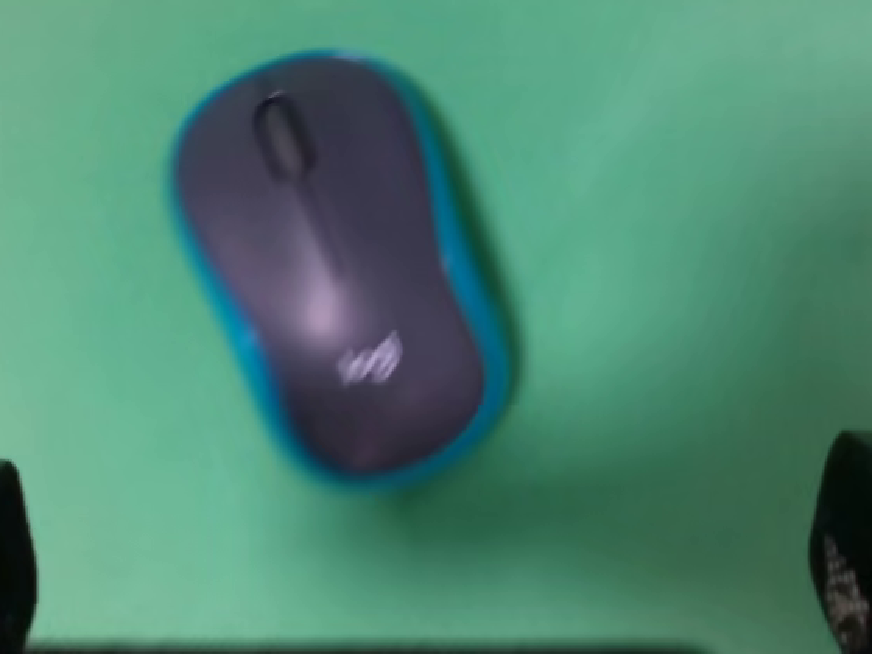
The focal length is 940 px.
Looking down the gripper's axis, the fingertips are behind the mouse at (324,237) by 6 centimeters.
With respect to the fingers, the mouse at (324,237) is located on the left.
